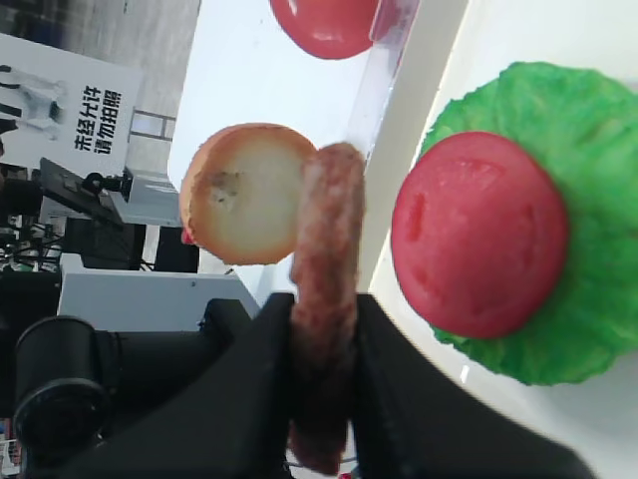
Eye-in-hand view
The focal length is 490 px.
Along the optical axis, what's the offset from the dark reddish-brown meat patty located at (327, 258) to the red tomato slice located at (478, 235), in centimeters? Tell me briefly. Around 9.1 cm deeper.
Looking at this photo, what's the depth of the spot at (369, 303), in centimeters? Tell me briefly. 11.0 cm.
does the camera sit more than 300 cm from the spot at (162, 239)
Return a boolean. false
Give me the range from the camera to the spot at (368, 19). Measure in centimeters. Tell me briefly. Estimated at 27.2 cm.
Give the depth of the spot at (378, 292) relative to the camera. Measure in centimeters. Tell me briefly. 29.0 cm.
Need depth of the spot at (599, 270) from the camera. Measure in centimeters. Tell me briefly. Approximately 16.6 cm.
